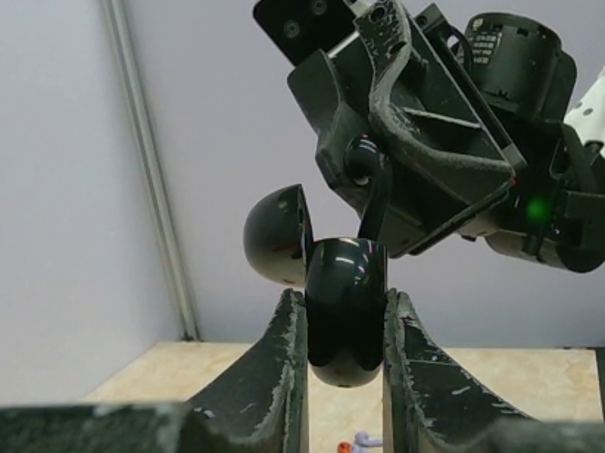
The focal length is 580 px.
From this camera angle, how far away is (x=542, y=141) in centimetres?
32.1

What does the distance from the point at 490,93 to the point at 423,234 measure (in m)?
0.122

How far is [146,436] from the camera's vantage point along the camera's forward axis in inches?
1.34

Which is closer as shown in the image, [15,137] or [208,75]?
[15,137]

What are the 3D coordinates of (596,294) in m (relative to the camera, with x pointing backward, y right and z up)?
(-0.781, 0.417, -0.097)

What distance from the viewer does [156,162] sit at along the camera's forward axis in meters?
1.001

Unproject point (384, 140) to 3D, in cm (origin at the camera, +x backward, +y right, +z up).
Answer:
(-17.1, 2.5, 2.6)

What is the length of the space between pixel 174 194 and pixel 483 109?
32.81 inches

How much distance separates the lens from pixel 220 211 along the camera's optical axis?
0.989 metres

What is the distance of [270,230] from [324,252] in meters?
0.017

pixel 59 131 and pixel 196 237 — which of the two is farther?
pixel 196 237

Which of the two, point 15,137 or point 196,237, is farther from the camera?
point 196,237

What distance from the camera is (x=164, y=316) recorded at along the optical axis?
104.0 centimetres

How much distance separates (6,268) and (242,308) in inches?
15.30

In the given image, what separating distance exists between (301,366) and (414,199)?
0.128 meters

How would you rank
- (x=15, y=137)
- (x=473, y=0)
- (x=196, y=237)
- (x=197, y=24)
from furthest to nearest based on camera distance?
(x=196, y=237) > (x=197, y=24) > (x=15, y=137) > (x=473, y=0)

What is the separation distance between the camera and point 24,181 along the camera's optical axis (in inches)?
31.33

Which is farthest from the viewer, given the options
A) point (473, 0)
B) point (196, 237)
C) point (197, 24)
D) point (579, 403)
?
point (196, 237)

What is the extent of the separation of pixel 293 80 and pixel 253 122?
0.664 m

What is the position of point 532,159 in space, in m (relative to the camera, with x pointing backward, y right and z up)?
(-0.327, 0.134, 0.039)

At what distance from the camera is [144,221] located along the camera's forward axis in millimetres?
1007

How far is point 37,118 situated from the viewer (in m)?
0.818

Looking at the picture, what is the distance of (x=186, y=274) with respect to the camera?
105.2cm
